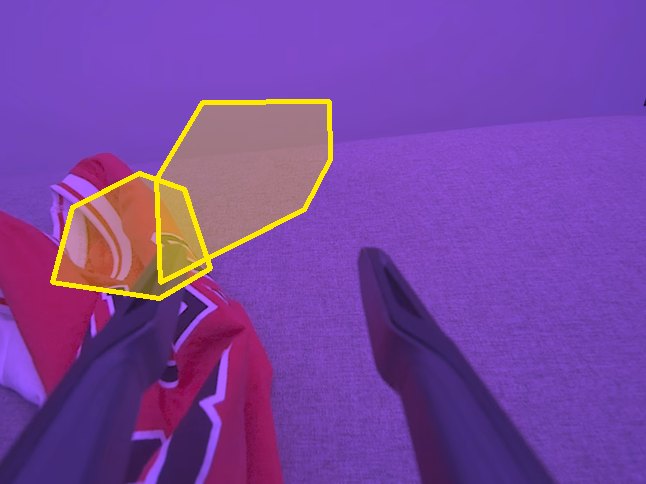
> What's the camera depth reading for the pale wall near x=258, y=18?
Approximately 53.4 centimeters.
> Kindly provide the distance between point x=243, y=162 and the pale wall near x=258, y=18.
Approximately 25.2 centimeters.
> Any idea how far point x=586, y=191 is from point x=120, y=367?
Approximately 32.5 centimeters.
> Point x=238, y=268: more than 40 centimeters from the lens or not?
No.
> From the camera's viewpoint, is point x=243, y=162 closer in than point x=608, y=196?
No.
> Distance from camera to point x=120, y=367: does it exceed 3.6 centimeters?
Yes.
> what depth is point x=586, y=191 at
Approximately 31.2 centimeters.
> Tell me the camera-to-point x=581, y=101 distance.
Approximately 61.8 centimeters.
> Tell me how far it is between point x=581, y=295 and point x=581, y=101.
Approximately 49.1 centimeters.
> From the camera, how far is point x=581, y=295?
Approximately 23.6 centimeters.
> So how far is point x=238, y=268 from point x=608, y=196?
Approximately 24.6 centimeters.
